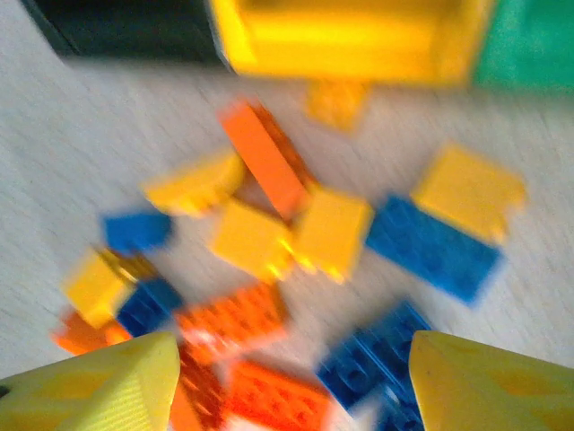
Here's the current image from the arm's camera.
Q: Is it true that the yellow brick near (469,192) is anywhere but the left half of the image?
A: Yes.
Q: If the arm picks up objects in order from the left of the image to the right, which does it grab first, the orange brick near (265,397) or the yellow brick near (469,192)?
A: The orange brick.
